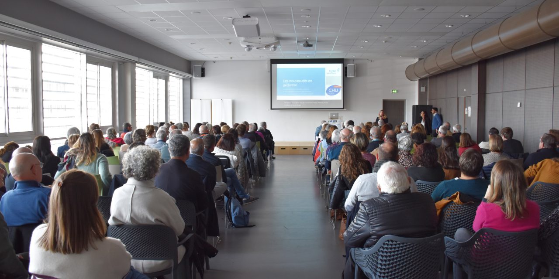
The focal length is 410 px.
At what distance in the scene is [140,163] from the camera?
2.68 meters

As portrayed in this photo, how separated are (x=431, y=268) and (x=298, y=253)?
6.79 ft

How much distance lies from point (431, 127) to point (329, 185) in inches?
435

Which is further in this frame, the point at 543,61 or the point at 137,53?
the point at 137,53

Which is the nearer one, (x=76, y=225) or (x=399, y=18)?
(x=76, y=225)

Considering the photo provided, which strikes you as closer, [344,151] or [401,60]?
[344,151]

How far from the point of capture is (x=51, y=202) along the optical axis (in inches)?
64.5

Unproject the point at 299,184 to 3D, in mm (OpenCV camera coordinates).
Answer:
(433, 965, 8648)

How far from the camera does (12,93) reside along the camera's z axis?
7309 millimetres

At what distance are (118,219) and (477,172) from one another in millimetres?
2741

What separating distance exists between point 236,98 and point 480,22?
10186 mm

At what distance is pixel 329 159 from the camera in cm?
647

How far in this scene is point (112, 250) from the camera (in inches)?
69.3

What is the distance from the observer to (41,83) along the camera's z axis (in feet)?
26.4

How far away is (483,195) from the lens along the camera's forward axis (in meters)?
3.22

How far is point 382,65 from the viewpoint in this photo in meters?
16.9

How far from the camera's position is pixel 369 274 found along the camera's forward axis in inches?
109

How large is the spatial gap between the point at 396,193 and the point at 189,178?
5.96ft

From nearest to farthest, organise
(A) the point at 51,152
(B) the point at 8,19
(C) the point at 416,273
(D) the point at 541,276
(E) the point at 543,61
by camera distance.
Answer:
(C) the point at 416,273
(D) the point at 541,276
(A) the point at 51,152
(B) the point at 8,19
(E) the point at 543,61

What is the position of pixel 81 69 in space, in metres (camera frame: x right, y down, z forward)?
(-4.76, -1.67, 9.71)

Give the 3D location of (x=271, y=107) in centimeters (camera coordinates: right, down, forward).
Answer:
(-32, -134, 1673)

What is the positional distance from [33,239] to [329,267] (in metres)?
2.85

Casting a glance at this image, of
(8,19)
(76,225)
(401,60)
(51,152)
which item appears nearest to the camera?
(76,225)
